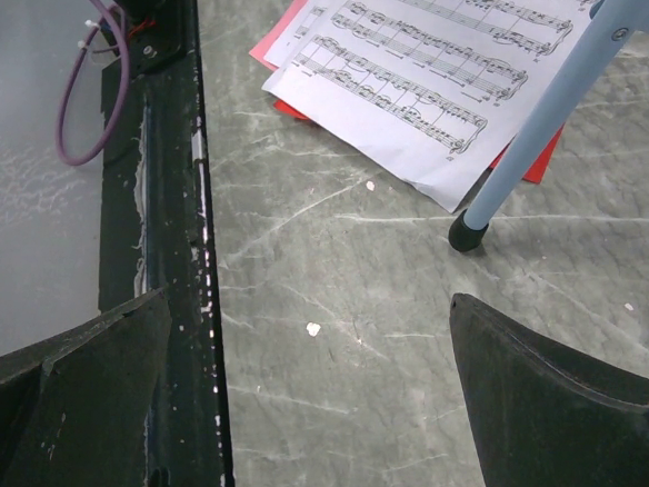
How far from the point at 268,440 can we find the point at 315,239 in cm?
13.8

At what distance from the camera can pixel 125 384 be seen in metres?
0.117

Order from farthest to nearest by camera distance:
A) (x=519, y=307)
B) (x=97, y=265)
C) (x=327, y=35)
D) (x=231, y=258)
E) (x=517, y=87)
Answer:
(x=97, y=265), (x=327, y=35), (x=231, y=258), (x=517, y=87), (x=519, y=307)

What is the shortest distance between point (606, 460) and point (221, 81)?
0.448 meters

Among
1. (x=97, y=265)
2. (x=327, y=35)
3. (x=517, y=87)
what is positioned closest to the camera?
(x=517, y=87)

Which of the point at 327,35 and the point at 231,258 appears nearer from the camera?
the point at 231,258

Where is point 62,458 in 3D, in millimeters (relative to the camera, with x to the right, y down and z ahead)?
(-49, 41, 90)

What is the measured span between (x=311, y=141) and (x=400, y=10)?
12.4 cm

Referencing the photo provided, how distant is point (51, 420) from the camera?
0.086 meters

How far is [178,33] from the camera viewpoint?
491 mm

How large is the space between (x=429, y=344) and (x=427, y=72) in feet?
0.626

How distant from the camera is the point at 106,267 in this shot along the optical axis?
1.396ft

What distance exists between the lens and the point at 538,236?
279mm

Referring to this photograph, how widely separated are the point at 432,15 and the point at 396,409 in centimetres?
28.4

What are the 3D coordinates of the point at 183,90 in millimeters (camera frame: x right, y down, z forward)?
(-137, -149, 470)

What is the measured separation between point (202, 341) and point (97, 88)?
345 mm

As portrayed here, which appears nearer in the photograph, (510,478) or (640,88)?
(510,478)

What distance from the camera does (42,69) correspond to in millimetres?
607

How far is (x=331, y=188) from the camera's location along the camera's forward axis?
354mm

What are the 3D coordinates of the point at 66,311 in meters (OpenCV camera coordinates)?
(-0.233, 0.062, 0.432)

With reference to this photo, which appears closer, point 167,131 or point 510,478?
point 510,478

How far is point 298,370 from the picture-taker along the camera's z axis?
1.039ft

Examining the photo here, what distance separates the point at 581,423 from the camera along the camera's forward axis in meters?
0.072
